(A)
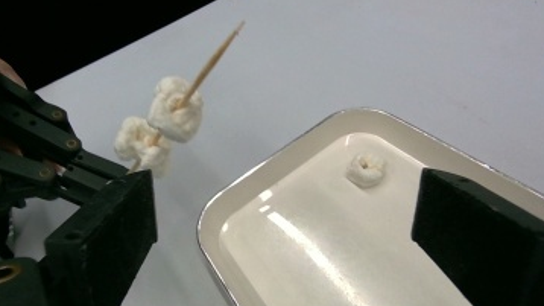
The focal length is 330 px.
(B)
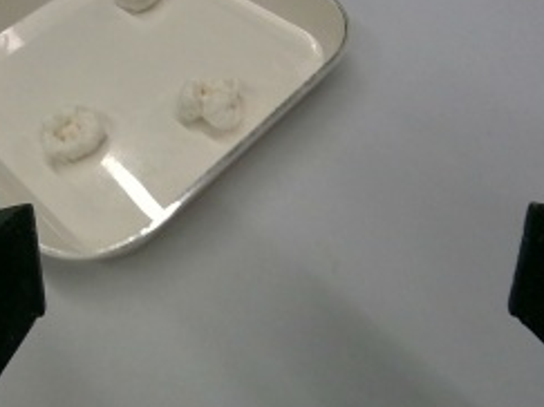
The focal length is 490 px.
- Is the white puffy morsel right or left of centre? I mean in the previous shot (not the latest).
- Right.
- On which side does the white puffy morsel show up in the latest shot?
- Left.
